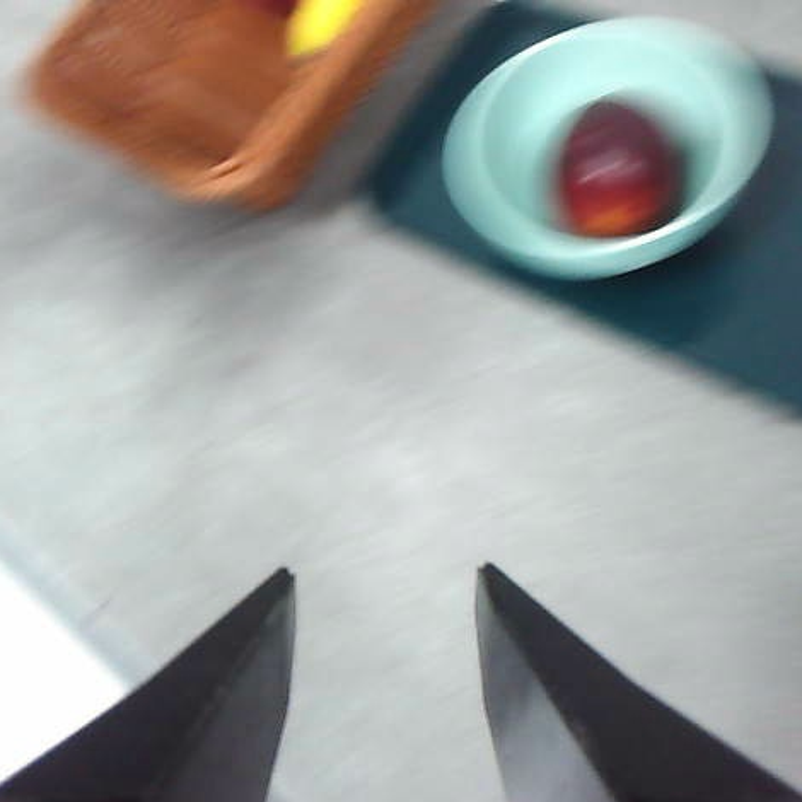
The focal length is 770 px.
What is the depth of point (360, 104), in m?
0.448
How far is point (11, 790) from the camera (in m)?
0.068
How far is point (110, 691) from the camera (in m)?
0.364
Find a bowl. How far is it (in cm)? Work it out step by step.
Position in the image: (514, 151)
Edges: (466, 219), (760, 71)
Size in the image = √((760 − 466)² + (219 − 71)²) = 329 px
Physical size ≈ 16.0 cm
Depth = focal length × physical size ÷ size in the image = 770 × 16.0 ÷ 329 = 37.4 cm
